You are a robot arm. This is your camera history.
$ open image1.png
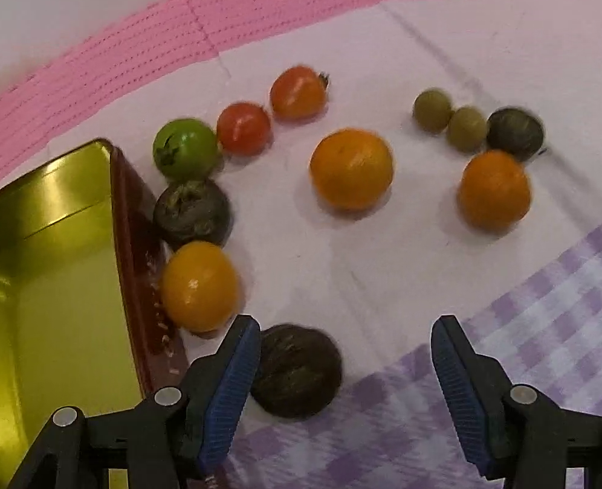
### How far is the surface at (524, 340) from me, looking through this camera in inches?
5.8 inches from the camera.

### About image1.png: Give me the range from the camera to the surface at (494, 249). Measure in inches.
Roughly 6.6 inches from the viewpoint.

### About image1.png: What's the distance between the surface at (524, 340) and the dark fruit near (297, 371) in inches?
Roughly 4.1 inches in a straight line.

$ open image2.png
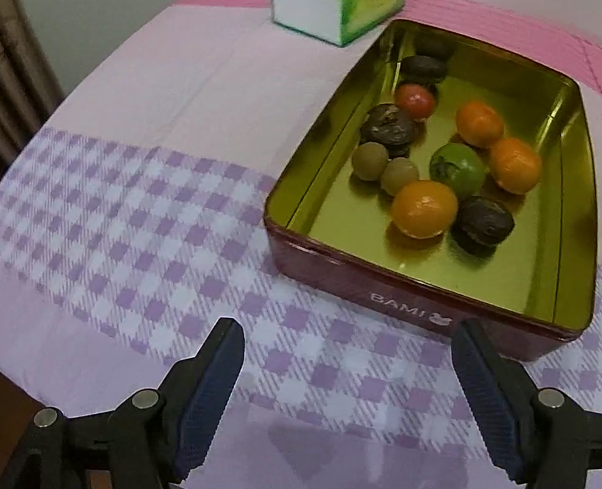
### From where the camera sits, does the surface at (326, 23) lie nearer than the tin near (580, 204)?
no

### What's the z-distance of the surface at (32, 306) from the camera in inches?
It's roughly 8.3 inches from the lens.

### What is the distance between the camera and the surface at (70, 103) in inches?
I'd estimate 12.5 inches.

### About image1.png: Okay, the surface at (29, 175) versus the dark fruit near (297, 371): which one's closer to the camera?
The dark fruit near (297, 371), it seems.

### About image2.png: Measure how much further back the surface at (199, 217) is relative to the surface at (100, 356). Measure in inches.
Roughly 1.7 inches farther from the camera.

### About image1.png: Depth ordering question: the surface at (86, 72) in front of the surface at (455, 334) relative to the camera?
no

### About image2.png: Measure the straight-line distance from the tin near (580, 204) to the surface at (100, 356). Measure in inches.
Straight line: 12.4 inches.

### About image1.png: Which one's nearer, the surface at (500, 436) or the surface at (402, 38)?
It's the surface at (500, 436).

